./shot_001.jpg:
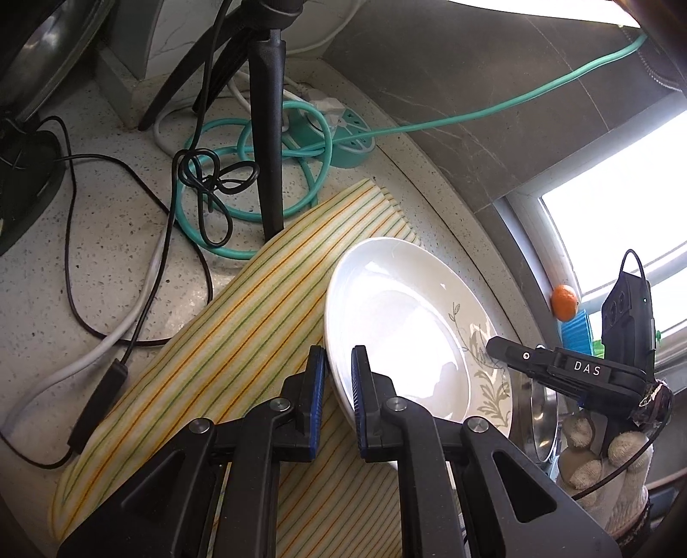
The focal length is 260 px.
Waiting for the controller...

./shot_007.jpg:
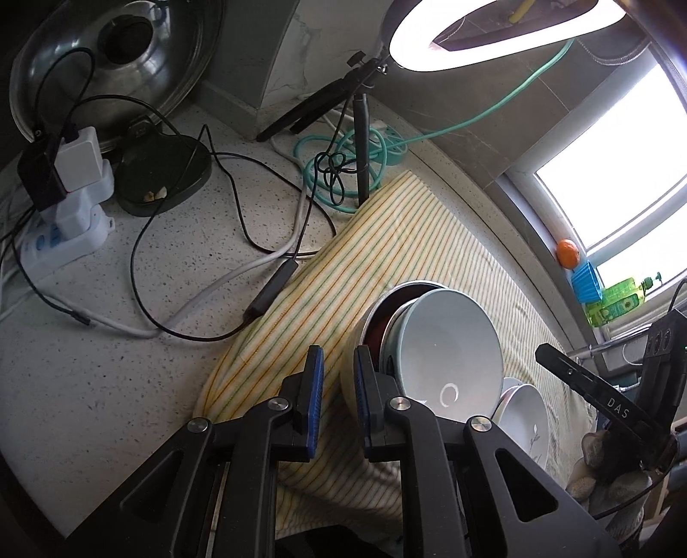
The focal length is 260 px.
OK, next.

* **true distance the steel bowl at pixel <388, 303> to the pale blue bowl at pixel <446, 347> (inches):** 2
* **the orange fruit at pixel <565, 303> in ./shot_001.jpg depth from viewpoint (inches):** 14
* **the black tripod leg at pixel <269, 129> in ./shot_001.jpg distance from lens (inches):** 5
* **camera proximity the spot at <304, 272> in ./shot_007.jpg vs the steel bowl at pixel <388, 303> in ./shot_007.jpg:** steel bowl at pixel <388, 303> in ./shot_007.jpg
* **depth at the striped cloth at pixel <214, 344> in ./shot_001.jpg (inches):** 5
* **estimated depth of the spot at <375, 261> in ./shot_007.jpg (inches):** 11
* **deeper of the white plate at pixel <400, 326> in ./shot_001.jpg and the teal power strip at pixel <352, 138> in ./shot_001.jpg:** teal power strip
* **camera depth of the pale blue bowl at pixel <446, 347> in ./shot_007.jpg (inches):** 7
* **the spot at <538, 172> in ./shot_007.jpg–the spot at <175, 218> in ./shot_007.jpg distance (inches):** 29
